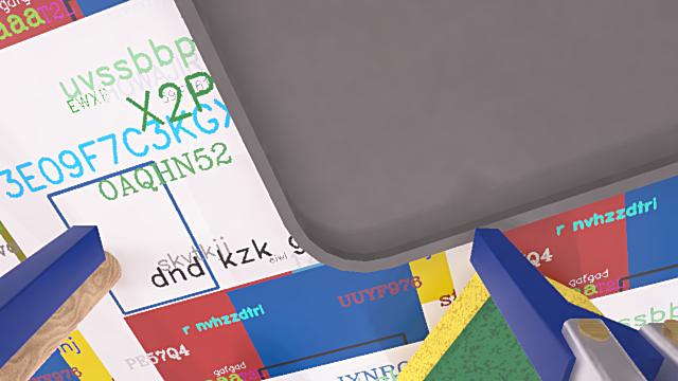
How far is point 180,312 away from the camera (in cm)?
21.7

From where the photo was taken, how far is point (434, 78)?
6.60 inches

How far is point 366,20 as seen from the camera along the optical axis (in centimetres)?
15.9

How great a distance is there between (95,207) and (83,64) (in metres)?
0.070

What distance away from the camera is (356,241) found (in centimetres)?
19.7

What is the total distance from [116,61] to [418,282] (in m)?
0.181

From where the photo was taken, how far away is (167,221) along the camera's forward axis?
196 millimetres

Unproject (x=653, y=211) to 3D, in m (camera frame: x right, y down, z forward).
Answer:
(0.158, 0.010, 0.194)

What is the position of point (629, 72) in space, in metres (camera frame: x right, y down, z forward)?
(0.126, -0.051, 0.167)

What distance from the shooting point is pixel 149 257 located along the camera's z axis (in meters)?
0.204

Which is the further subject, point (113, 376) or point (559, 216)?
point (113, 376)

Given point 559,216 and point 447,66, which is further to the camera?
point 559,216

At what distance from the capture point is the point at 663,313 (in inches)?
8.56

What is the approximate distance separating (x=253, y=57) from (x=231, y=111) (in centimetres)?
2.5

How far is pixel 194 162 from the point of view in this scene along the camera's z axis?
0.185 metres

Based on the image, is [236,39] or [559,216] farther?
[559,216]

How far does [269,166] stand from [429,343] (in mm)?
133
